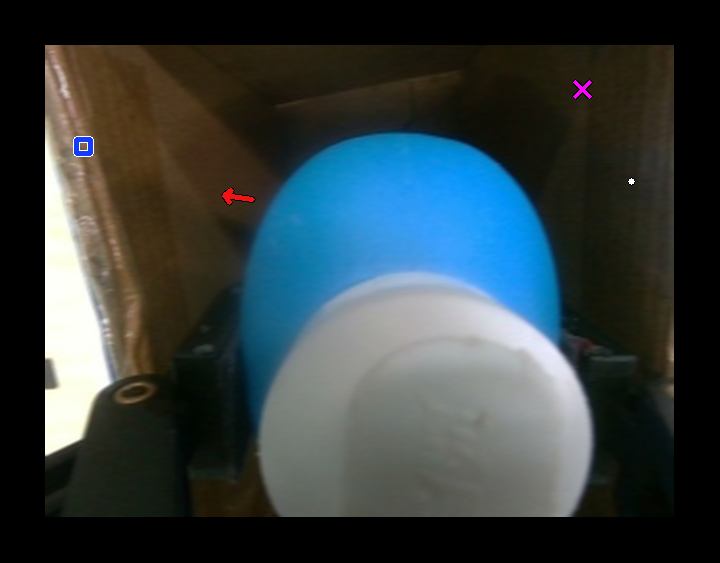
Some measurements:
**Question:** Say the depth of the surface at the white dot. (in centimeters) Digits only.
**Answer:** 7.6

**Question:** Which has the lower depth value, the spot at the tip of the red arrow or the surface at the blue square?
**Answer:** surface at the blue square

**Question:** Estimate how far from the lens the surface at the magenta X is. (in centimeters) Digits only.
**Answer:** 9.2

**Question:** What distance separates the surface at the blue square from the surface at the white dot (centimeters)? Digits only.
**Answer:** 9.4

